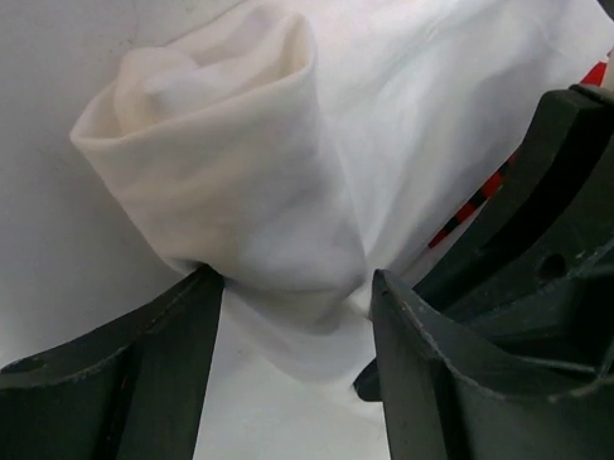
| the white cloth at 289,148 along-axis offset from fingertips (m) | 0.011 |
